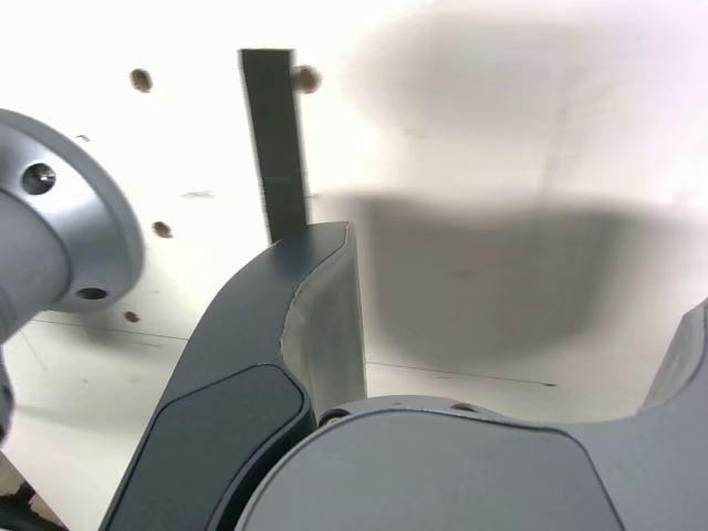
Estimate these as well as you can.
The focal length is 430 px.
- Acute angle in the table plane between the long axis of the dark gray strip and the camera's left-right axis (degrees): 88 degrees
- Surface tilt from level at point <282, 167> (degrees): 1 degree
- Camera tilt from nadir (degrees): 37 degrees
